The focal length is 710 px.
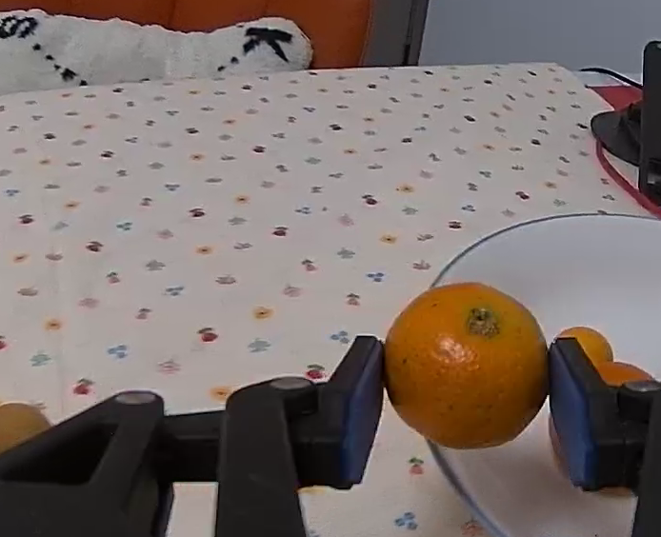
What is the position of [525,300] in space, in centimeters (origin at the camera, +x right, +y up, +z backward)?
(7.6, -1.3, -27.4)

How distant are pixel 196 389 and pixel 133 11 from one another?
612mm

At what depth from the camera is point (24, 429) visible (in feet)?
0.678

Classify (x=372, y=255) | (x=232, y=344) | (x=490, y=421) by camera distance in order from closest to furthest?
1. (x=490, y=421)
2. (x=232, y=344)
3. (x=372, y=255)

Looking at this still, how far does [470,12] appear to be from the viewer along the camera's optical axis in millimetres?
1571

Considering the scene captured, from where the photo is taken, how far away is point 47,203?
0.342m

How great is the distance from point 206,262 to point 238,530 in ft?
0.818

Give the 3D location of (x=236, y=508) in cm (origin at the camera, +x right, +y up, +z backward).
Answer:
(-1.1, -2.7, -7.6)

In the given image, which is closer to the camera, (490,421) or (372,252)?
(490,421)

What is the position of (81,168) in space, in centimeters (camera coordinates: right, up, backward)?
(-13.8, 5.1, -37.1)

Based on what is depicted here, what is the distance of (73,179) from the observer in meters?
0.361

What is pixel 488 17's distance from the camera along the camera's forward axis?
1.503 metres

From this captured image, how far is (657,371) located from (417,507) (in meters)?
0.119

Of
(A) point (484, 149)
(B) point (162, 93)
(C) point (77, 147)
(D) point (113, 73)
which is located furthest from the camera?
(D) point (113, 73)

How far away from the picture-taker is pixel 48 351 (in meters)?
0.264

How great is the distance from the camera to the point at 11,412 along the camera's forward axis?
8.26 inches

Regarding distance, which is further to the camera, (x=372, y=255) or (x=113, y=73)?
(x=113, y=73)

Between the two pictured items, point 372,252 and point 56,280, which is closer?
point 56,280

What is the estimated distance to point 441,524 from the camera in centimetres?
21.7

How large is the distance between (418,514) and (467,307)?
0.336 ft

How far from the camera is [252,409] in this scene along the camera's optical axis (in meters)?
0.102

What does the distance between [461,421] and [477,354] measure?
0.048 ft

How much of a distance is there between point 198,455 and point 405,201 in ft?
0.903
